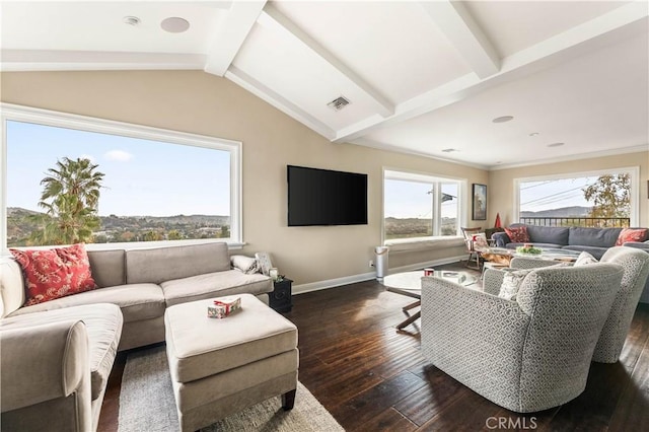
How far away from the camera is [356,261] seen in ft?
15.1

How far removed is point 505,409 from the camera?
160 centimetres

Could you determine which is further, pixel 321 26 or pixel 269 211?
pixel 269 211

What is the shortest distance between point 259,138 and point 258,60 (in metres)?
0.92

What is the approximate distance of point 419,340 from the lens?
247cm

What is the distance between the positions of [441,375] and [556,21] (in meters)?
2.70

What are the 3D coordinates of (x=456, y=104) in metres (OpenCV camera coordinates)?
(1.60, -1.34, 3.27)

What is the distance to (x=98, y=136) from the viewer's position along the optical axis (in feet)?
9.07

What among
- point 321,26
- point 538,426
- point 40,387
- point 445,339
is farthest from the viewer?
point 321,26

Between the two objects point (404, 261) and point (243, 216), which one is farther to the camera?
point (404, 261)

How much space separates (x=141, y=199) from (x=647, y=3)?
4.43 m

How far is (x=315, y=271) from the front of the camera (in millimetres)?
4113

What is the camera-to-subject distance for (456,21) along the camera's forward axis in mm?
2016

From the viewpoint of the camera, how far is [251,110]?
3.57m

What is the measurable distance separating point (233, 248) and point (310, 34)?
2511 millimetres

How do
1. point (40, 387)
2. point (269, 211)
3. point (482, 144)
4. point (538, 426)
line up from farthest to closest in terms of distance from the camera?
point (482, 144), point (269, 211), point (538, 426), point (40, 387)

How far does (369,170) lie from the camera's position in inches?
187

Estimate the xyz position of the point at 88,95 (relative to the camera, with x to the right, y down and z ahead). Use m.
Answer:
(-2.29, -1.17, 2.63)

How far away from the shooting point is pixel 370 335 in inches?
102

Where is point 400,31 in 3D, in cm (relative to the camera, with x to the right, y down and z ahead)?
(65, -157, 232)

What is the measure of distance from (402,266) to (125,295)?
14.6 ft

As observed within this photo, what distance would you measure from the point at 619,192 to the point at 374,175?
4.93 metres

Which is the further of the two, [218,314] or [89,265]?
[89,265]
